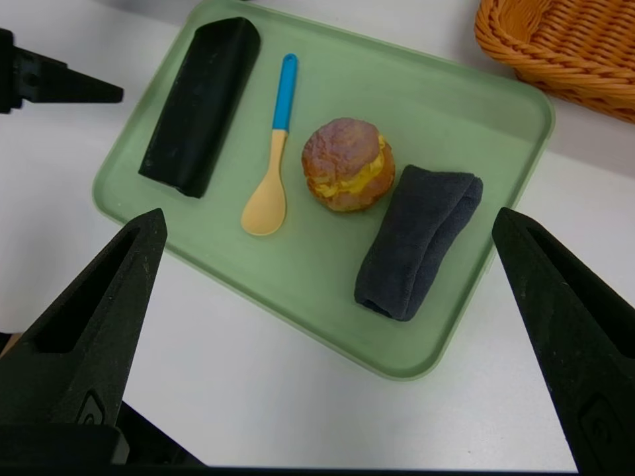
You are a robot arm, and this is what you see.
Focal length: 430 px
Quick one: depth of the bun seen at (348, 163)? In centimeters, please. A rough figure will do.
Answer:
34 centimeters
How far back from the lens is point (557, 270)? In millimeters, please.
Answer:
95 millimeters
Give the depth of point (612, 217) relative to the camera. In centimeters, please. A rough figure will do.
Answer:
34 centimeters
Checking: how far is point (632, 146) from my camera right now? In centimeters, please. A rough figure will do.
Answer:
35 centimeters
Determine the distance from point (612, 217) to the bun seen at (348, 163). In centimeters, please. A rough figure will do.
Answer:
21 centimeters
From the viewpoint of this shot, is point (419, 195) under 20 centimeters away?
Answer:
no
